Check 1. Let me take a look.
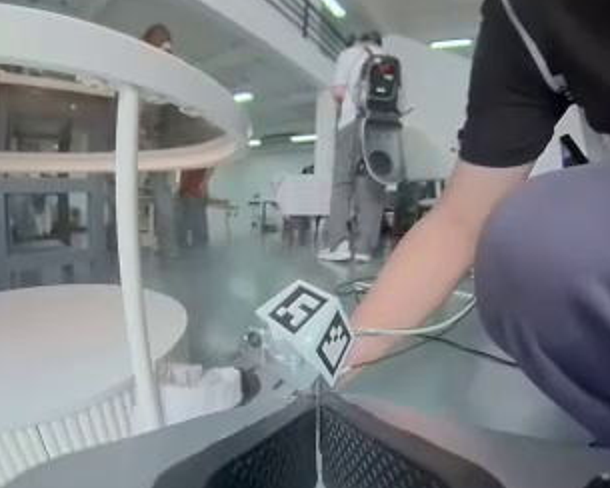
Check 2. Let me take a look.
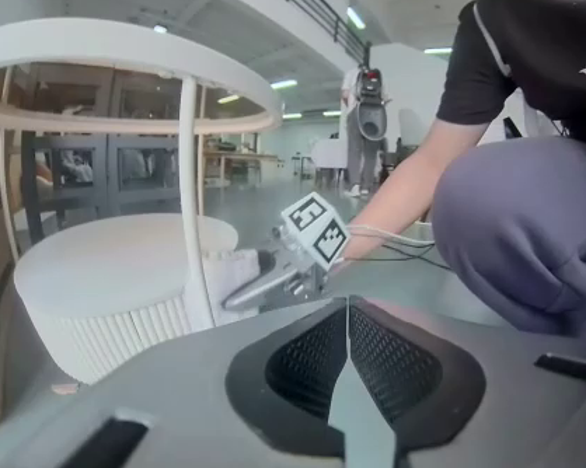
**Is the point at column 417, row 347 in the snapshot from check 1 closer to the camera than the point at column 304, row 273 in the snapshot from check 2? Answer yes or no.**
no

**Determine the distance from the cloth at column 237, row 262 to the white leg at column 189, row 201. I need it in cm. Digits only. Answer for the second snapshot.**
10.5

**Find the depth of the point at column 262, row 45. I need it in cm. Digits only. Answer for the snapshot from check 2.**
282.4

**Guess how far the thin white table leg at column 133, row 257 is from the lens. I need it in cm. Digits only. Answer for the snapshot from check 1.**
17.4

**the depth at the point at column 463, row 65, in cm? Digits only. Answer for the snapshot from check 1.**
361.4

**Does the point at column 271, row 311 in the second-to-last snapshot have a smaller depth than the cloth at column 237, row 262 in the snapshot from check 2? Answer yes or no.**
no

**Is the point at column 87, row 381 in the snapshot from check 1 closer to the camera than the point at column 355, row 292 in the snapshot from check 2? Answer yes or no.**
yes

